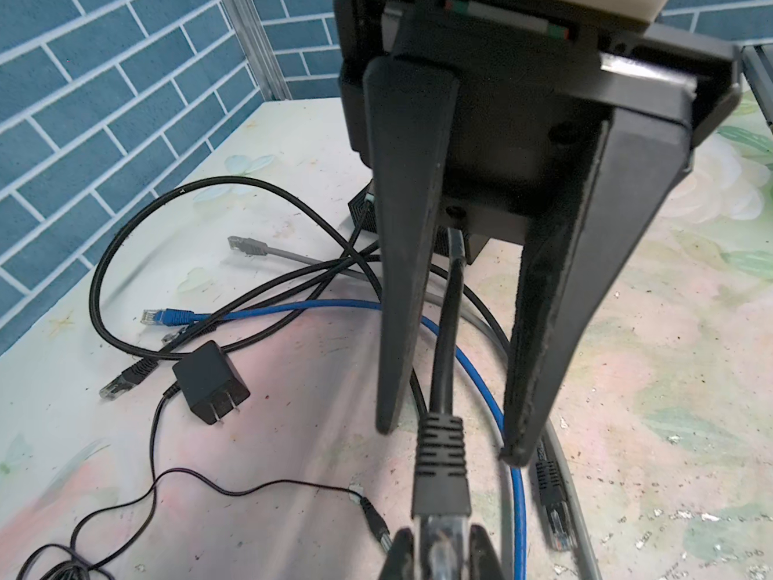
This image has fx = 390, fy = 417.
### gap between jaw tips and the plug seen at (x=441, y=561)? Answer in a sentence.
I estimate 1.8 centimeters.

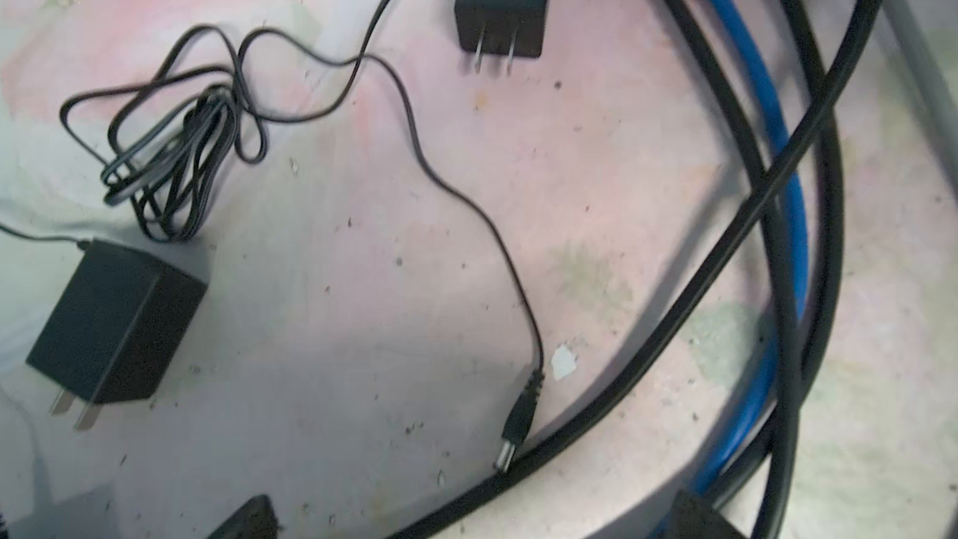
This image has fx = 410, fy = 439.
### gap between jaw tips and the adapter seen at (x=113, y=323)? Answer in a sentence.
I estimate 14.3 centimeters.

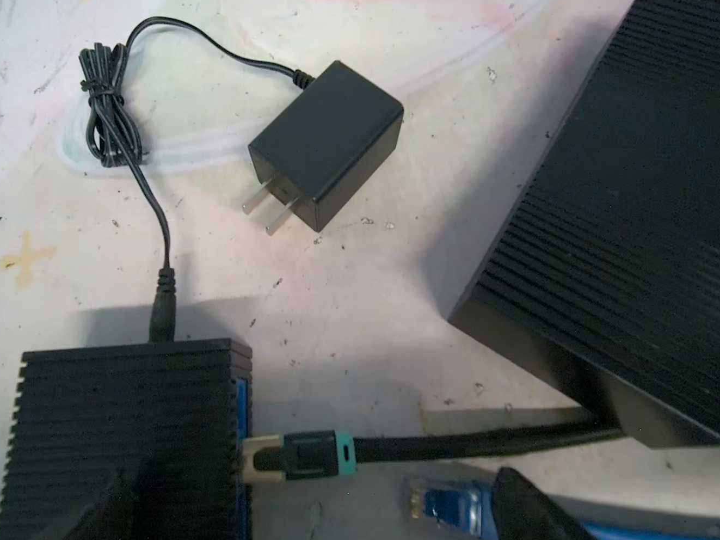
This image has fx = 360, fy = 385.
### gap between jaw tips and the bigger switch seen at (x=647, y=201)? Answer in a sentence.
I estimate 12.7 centimeters.

